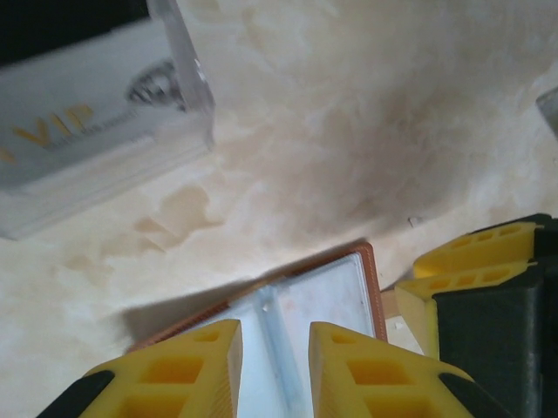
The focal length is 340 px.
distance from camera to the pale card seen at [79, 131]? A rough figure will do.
14 cm
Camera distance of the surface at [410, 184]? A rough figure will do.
23 cm
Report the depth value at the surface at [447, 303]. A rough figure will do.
14 cm
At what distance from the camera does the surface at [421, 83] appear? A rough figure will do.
22 cm
